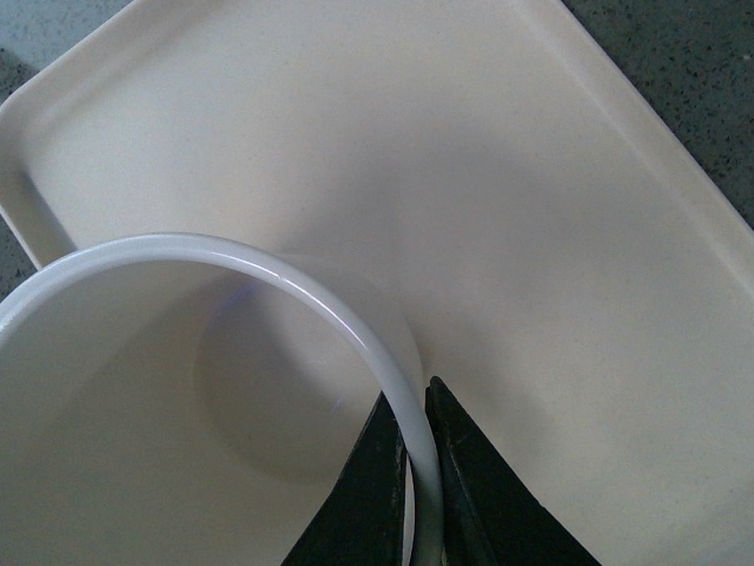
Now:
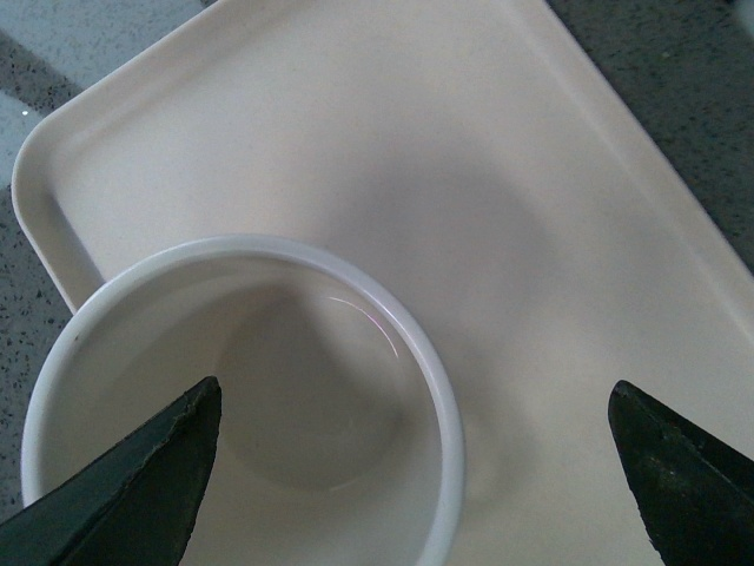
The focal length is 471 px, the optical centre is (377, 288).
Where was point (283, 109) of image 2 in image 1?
[254, 73]
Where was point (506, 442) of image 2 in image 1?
[495, 398]
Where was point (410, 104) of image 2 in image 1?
[382, 61]
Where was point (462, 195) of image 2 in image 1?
[439, 149]
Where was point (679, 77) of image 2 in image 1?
[656, 17]
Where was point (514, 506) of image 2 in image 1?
hidden
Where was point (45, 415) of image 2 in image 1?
out of view
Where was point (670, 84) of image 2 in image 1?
[648, 25]
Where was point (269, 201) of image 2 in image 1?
[243, 166]
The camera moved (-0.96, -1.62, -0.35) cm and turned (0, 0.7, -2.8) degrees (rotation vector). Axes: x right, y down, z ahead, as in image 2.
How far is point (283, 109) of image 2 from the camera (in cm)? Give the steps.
Match in image 1: (254, 73)
Lens distortion: small
Corrected for the turn = (254, 73) rotated by (0, -0.7, 2.8) degrees = (259, 66)
Parallax in y = 66 − 109 = -43 px
Pixels from centre = 66 − 288 = -222 px
Depth = (focal length × move down − pixels from centre × move ahead) / parallax = (471 × (-1.62) − (-222) × (-0.35)) / (-43) = (-763.02 − 77.7) / (-43) = -840.72 / (-43) = 19.6 cm
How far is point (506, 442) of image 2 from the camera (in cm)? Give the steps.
Match in image 1: (495, 398)
Lens distortion: small
Corrected for the turn = (495, 398) rotated by (0, -0.7, 2.8) degrees = (483, 403)
Parallax in y = 403 − 442 = -39 px
Pixels from centre = 403 − 288 = 115 px
Depth = (focal length × move down − pixels from centre × move ahead) / parallax = (471 × (-1.62) − 115 × (-0.35)) / (-39) = (-763.02 − (-40.25)) / (-39) = -722.77 / (-39) = 18.5 cm
